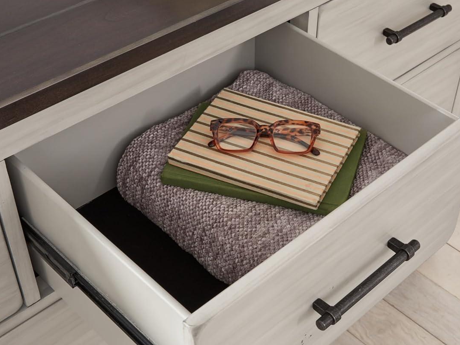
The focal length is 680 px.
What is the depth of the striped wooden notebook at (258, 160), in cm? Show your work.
Endpoints: (189, 124), (341, 171)
Real span ≈ 20.5 cm
Span in the image = √((341 - 189)² + (171 - 124)²) = 159 px
Depth = focal length · real span / span in the image = 680 · 20.5 / 159 = 87.7 cm
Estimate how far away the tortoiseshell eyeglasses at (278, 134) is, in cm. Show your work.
Endpoints: (210, 131), (320, 132)
Real span ≈ 14.6 cm
Span in the image = √((320 - 210)² + (132 - 131)²) = 110 px
Depth = focal length · real span / span in the image = 680 · 14.6 / 110 = 90.3 cm
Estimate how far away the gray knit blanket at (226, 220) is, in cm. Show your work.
Endpoints: (116, 184), (404, 155)
Real span ≈ 36.5 cm
Span in the image = √((404 - 116)² + (184 - 155)²) = 289 px
Depth = focal length · real span / span in the image = 680 · 36.5 / 289 = 85.9 cm
